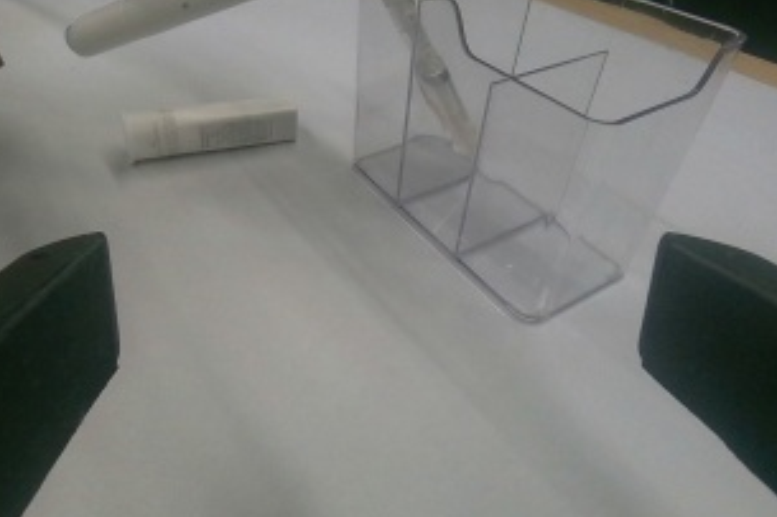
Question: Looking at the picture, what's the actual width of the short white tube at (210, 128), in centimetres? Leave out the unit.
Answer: 2.3

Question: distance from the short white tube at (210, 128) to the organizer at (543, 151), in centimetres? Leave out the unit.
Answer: 17.0

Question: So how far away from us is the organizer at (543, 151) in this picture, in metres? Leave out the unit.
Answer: 0.170

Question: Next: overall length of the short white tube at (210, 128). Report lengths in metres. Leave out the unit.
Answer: 0.087

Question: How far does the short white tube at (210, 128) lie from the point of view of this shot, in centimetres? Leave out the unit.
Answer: 28.3

